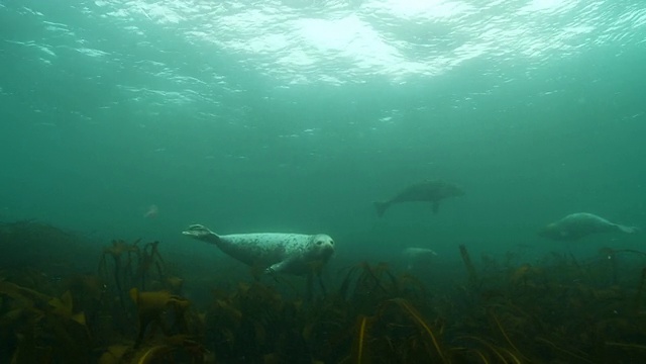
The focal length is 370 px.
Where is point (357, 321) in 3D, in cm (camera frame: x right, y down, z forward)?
(21, 84, 226)

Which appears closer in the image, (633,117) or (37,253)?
(37,253)

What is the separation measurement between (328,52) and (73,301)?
18356 mm

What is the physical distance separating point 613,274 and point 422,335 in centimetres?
622

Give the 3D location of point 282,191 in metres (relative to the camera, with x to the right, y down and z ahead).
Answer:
(-7.56, 1.77, 69.00)

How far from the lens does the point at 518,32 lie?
1802 cm

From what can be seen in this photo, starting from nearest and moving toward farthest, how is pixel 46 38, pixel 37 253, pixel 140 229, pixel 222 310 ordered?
pixel 222 310 → pixel 37 253 → pixel 46 38 → pixel 140 229

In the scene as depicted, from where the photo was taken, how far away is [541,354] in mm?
3139

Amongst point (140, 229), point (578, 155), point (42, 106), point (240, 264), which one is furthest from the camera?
point (578, 155)

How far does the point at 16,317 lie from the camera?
122 inches

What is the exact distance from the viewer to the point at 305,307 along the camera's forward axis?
448 centimetres

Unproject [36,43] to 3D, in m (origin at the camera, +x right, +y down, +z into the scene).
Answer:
(-15.18, -7.31, 19.78)

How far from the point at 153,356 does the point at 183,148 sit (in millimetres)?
44604

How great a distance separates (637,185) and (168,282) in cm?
8798

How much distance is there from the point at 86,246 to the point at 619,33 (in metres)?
25.7

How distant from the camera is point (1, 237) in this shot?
9062 millimetres

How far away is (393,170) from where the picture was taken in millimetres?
49938

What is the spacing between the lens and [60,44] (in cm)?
1984

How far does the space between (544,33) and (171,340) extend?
2158 cm

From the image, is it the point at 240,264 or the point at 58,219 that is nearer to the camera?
the point at 240,264

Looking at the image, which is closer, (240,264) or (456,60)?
(240,264)

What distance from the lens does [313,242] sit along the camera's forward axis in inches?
278

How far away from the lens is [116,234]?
27.8 meters
